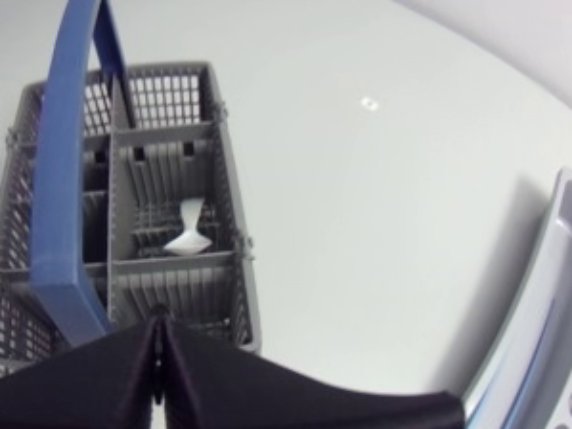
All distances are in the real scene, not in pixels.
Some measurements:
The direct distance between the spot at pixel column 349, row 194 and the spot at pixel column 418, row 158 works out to 10 cm.
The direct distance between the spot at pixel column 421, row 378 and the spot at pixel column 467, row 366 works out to 5 cm.
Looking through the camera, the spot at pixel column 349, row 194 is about 41 cm away.
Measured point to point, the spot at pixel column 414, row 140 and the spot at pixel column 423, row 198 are 8 cm apart.
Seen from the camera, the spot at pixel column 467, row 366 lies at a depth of 34 cm.
